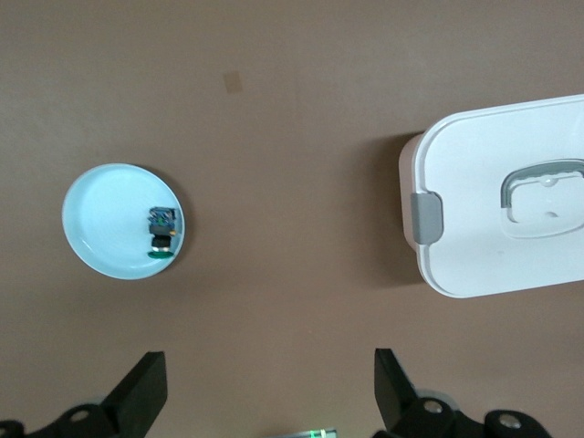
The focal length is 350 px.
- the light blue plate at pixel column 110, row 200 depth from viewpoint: 55.8cm
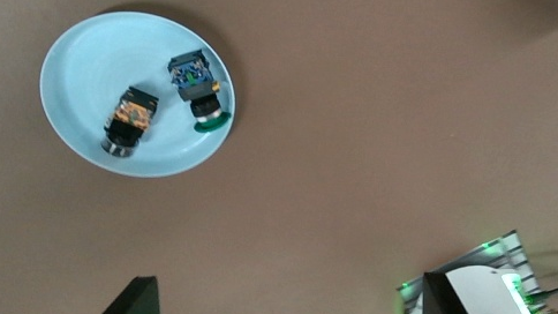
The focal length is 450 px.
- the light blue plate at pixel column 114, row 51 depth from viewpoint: 43.9cm
